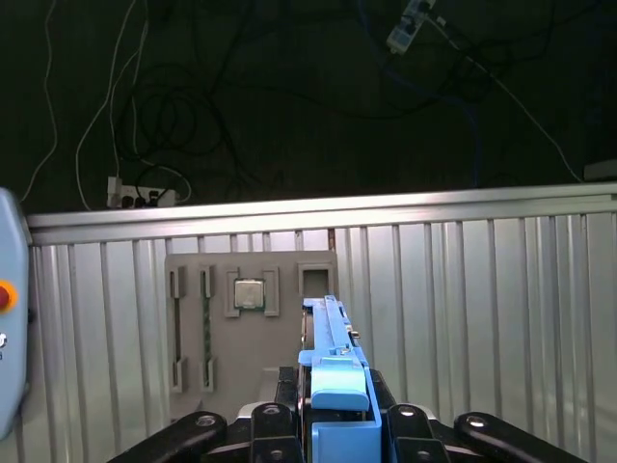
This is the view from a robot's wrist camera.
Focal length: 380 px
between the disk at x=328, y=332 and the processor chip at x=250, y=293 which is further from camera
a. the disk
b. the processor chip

b

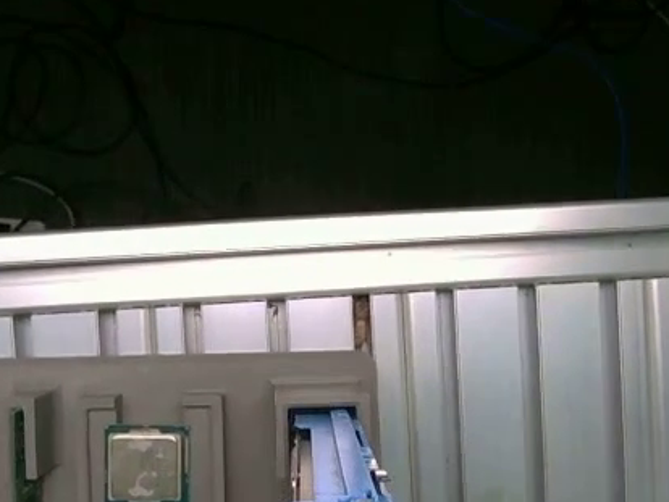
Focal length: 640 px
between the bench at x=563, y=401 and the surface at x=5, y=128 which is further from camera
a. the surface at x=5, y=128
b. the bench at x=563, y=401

a

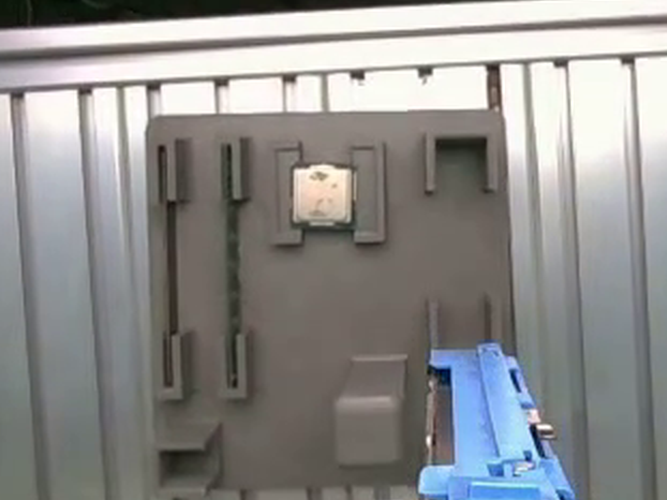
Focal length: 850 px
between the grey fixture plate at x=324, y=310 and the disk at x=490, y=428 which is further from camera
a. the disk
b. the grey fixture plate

b

